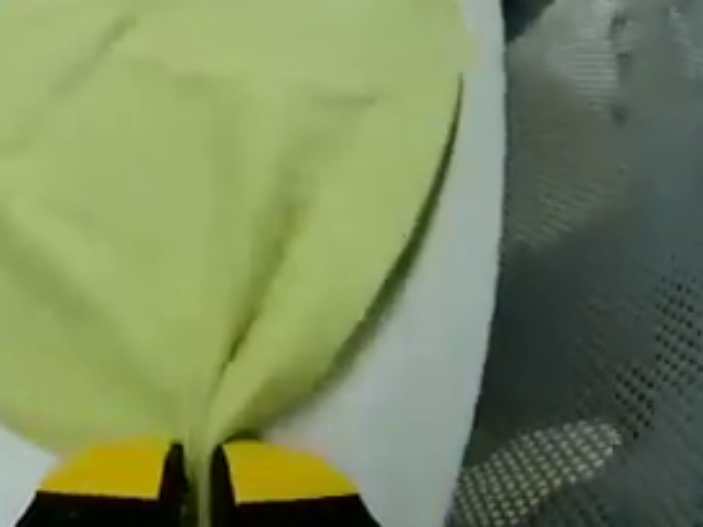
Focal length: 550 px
The yellow-green garment at column 148, row 158 has a depth from the camera of 16.8 centimeters.
The spot at pixel column 195, row 76 has a depth from the camera of 19.3 centimeters.
The spot at pixel column 89, row 461 has a depth from the camera of 9.3 centimeters.
The spot at pixel column 27, row 96 has a depth from the camera of 17.0 centimeters.
The spot at pixel column 443, row 352 has a depth from the camera of 15.9 centimeters.
The spot at pixel column 9, row 329 has a depth from the camera of 12.6 centimeters.
The depth of the spot at pixel column 324, row 337 is 14.9 centimeters.
